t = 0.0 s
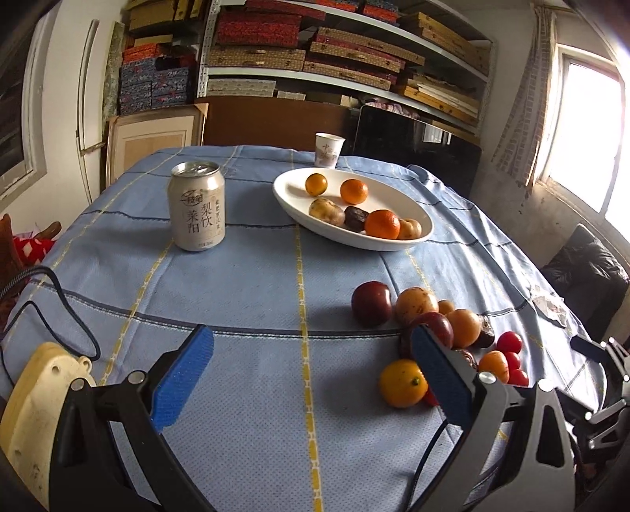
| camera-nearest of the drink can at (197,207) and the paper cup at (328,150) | drink can |
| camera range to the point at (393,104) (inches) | 50 |
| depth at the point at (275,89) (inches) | 45 |
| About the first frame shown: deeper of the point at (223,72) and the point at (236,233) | point at (223,72) |
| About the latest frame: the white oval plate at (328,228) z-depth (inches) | 11 |
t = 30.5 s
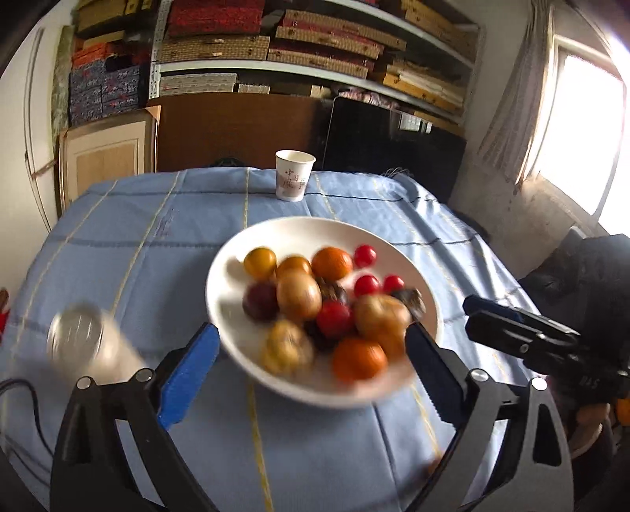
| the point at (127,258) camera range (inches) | 10 |
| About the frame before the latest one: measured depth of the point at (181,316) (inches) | 7 |
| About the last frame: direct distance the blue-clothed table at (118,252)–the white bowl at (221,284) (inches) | 7 |
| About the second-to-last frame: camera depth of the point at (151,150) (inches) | 42 |
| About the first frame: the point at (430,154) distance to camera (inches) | 52 |
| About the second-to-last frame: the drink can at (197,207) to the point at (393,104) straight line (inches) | 61 |
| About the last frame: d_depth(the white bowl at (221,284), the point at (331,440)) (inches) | 3 |
